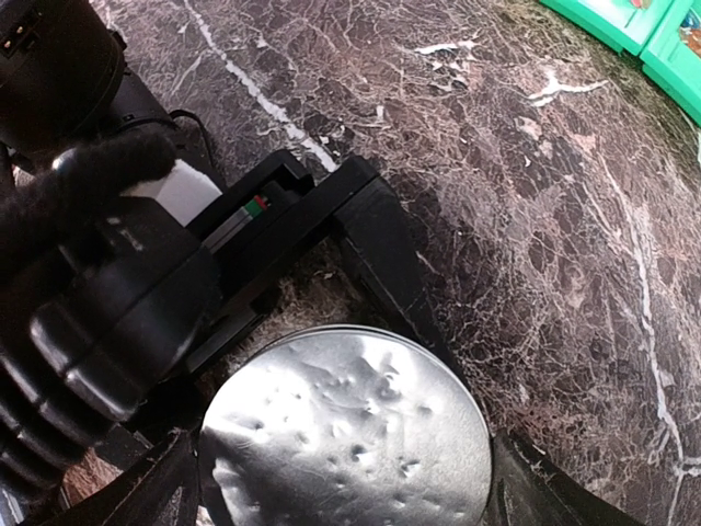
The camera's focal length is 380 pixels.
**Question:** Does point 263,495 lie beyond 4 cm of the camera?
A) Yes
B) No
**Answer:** A)

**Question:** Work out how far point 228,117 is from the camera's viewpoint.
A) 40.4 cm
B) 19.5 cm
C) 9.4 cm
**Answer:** B)

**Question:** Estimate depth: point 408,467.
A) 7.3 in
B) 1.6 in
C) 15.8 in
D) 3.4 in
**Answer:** D)

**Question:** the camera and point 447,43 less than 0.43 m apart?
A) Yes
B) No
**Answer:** A)

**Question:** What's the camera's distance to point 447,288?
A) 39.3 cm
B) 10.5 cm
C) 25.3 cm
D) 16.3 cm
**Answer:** D)

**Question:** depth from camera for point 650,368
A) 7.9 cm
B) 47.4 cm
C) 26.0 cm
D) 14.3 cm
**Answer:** D)

